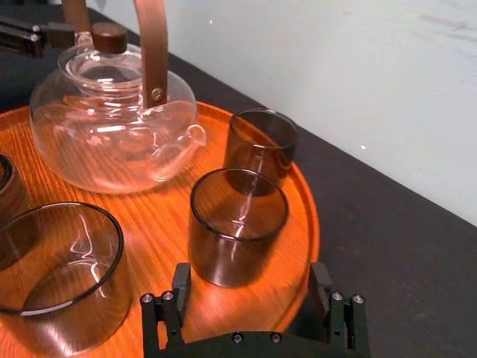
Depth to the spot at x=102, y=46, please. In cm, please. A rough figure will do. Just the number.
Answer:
21
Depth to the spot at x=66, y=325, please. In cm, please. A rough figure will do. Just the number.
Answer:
14
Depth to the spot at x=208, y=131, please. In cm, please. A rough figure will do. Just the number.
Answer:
35
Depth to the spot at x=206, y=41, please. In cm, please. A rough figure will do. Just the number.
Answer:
48
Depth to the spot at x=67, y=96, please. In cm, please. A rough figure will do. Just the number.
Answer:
21
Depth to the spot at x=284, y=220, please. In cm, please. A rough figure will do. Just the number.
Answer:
19
